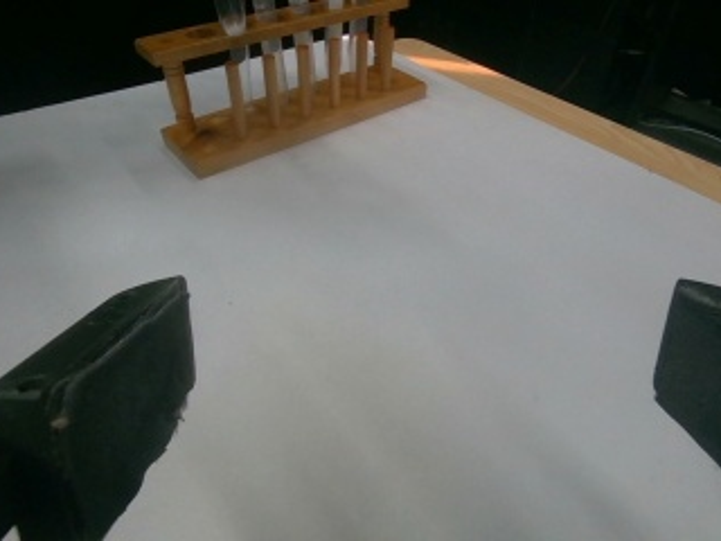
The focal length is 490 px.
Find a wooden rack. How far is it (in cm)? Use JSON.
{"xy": [219, 140], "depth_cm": 38.9}
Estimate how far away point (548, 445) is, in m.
0.222
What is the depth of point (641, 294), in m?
0.292
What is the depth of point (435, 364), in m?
0.253
